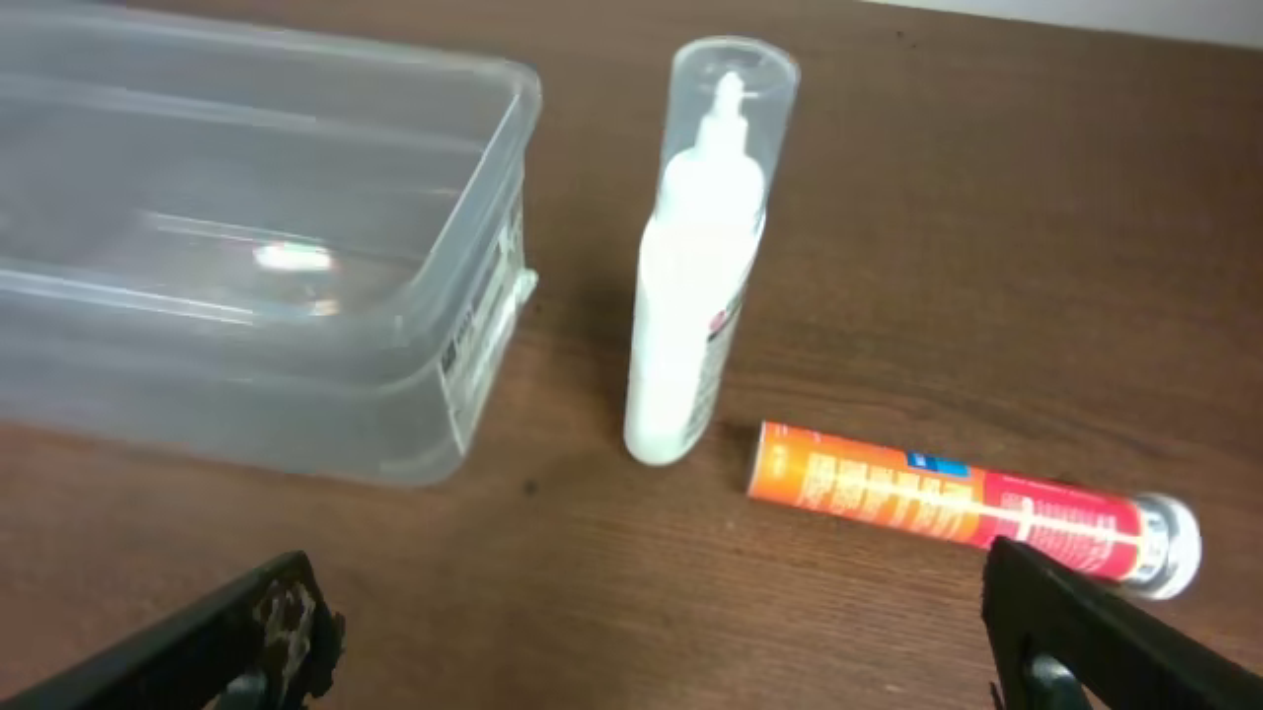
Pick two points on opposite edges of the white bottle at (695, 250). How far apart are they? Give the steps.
Actual size: about 3.0 cm
Opposite edges: (641, 241), (752, 261)
Size in the image = sqrt((752 - 641)^2 + (261 - 241)^2) = 113 px
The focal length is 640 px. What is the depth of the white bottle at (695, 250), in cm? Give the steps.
Distance from the camera = focal length * actual size / size in the image = 640 * 3.0 / 113 = 17.0 cm
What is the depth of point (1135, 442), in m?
0.258
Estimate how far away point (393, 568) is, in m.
0.214
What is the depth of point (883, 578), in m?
0.218
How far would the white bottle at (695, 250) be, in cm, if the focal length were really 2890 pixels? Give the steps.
Distance from the camera = focal length * actual size / size in the image = 2890 * 3.0 / 113 = 76.7 cm
